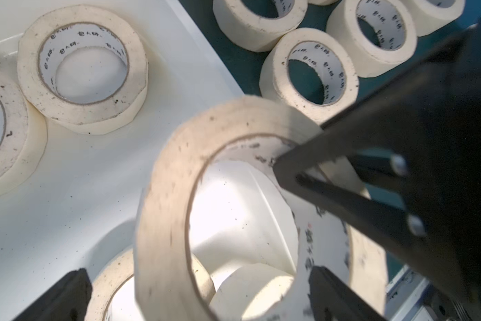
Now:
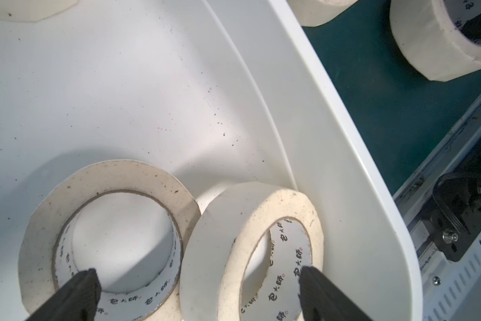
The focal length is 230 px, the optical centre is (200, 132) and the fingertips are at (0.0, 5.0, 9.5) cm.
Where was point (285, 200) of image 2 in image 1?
[283, 285]
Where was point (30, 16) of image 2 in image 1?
[101, 132]
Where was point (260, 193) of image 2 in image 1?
[262, 278]
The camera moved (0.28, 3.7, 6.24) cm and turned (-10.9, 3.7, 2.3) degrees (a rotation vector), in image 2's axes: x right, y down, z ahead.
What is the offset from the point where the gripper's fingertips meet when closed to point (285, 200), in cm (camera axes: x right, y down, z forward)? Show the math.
Match in image 1: (283, 285)
Lens distortion: small, but non-square pixels can throw off triangulation
Depth by eye ≈ 15.3 cm
Right of the camera ≈ 5.7 cm
Down from the camera ≈ 4.2 cm
Offset = (right, down, depth) − fingertips = (5.7, 4.2, 15.3) − (0.0, 5.0, 9.5) = (5.7, -0.8, 5.8) cm
Would closing now pinch that exact spot? no
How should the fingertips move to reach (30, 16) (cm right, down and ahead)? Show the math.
Match in image 1: (101, 132)
Lens distortion: small, but non-square pixels can throw off triangulation
Depth by eye ≈ 16.0 cm
Right of the camera ≈ -11.9 cm
Down from the camera ≈ -7.6 cm
Offset = (right, down, depth) − fingertips = (-11.9, -7.6, 16.0) − (0.0, 5.0, 9.5) = (-11.9, -12.6, 6.5) cm
Would closing now pinch that exact spot? no
